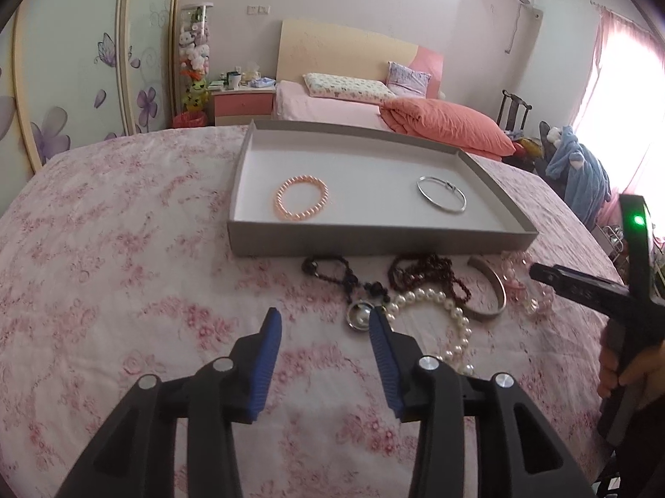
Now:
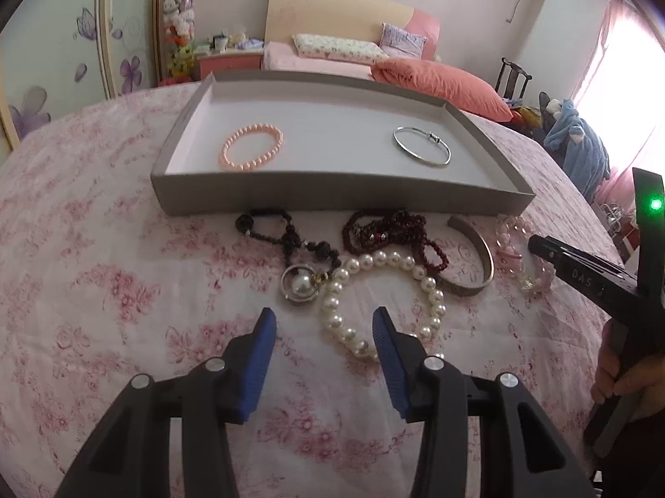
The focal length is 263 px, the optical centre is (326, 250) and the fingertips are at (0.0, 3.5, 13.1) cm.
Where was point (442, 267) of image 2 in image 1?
[466, 299]
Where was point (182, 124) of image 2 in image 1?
[239, 173]
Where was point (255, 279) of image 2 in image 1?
[323, 313]
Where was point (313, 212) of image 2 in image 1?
[363, 257]
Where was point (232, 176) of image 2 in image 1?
[294, 226]
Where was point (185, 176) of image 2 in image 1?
[254, 224]
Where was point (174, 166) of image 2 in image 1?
[238, 212]
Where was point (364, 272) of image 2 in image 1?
[408, 305]
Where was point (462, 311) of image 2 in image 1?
[483, 333]
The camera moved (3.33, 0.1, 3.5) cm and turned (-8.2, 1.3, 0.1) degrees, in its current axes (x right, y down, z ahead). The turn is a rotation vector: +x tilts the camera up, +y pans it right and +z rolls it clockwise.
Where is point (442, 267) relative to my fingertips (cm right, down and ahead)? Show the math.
Same point in image 1: (466, 299)
Lens distortion: too large to triangulate
Depth by eye ≈ 15.1 cm
Right of the camera ≈ 7.2 cm
Down from the camera ≈ 1.1 cm
Offset = (right, down, depth) - fingertips = (7.2, 1.1, 15.1) - (0.0, 3.5, 13.1) = (7.2, -2.4, 2.0) cm
Would the fingertips close on that exact spot? no
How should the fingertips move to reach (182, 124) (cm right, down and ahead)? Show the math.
Same point in image 1: (239, 173)
Lens distortion: too large to triangulate
Depth by eye ≈ 17.1 cm
Right of the camera ≈ -11.6 cm
Down from the camera ≈ -10.2 cm
Offset = (right, down, depth) - fingertips = (-11.6, -10.2, 17.1) - (0.0, 3.5, 13.1) = (-11.6, -13.7, 4.0) cm
Would the fingertips close on that exact spot? no
